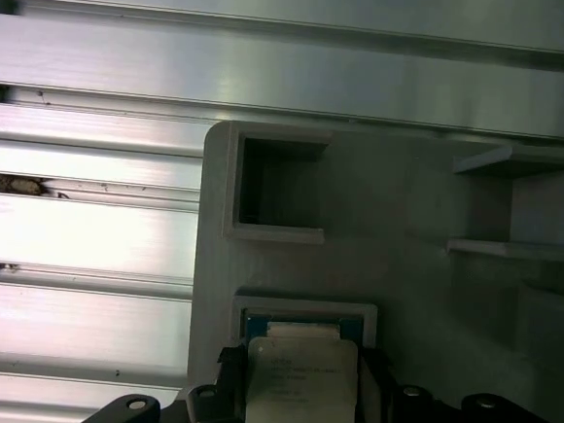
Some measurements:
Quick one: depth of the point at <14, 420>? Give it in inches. 7 inches
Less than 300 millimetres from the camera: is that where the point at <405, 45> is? yes
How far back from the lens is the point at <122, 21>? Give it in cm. 17 centimetres
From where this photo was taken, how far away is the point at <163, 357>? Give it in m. 0.17 metres
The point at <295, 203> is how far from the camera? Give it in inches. 7 inches
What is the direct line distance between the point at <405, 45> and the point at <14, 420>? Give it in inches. 10 inches
